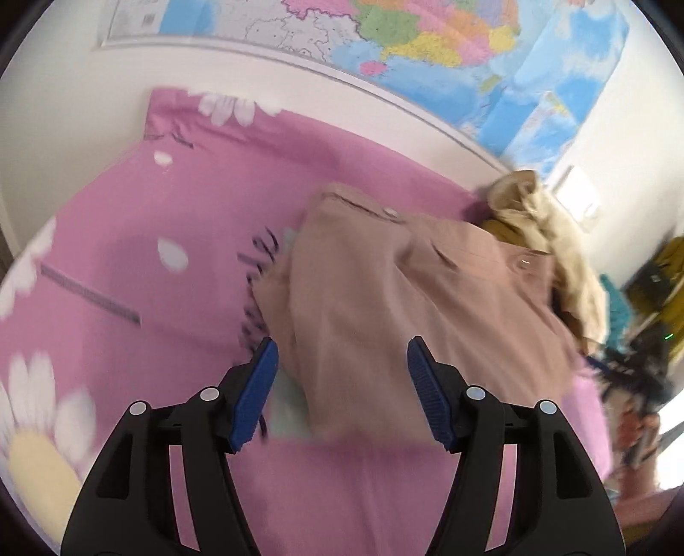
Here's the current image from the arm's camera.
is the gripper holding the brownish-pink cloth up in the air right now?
no, the cloth is lying on the bed.
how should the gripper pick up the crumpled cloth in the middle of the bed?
pinch a raised fold or edge of it and lift slowly, taking care not to grab the sheet underneath.
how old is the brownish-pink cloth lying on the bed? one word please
unknown
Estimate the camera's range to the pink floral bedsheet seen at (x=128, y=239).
~0.165 m
